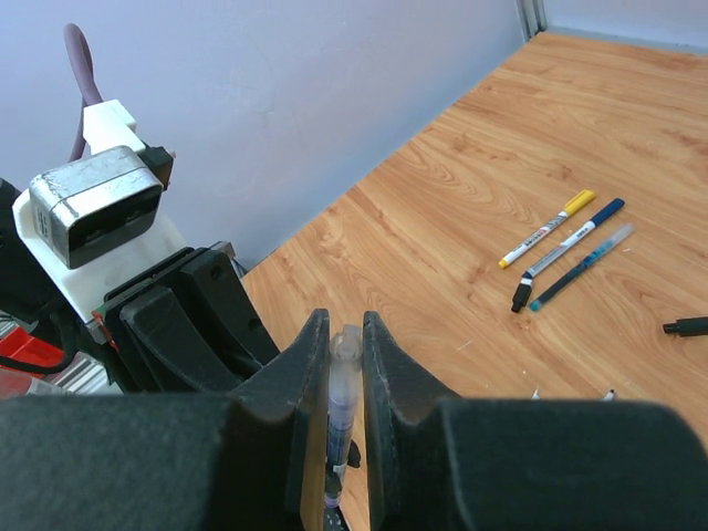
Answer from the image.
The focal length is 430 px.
Q: The point at <643, 373> vs the point at <179, 246>: is the first one farther from the camera?
A: yes
Q: How much distance separates the camera from the point at <592, 253>? Tell me briefly.
A: About 46.7 centimetres from the camera.
Q: Pick the farther one: the point at <142, 190> or the point at <626, 230>. Tell me briefly.
A: The point at <626, 230>, it's more distant.
Q: how far away is the point at <507, 189> from the camera in this shot
Tell me briefly.
A: Roughly 59.2 centimetres.
